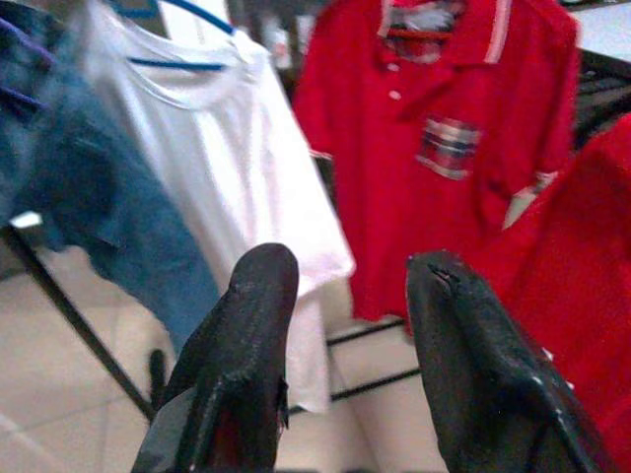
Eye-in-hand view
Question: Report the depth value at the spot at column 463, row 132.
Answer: 0.573 meters.

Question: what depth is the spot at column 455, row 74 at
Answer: 0.528 meters.

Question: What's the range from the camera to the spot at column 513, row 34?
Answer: 0.476 meters.

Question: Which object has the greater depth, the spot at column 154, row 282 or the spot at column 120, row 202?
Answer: The spot at column 154, row 282.

